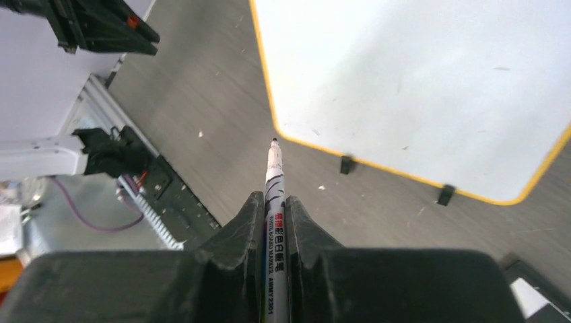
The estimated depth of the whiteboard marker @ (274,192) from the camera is 0.14 metres.
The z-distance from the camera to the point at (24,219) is 0.87 metres.
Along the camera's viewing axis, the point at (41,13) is 0.31 metres out.
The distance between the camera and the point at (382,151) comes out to 0.40 metres.
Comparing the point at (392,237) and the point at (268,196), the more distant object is the point at (392,237).
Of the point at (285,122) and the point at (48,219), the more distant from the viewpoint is the point at (48,219).
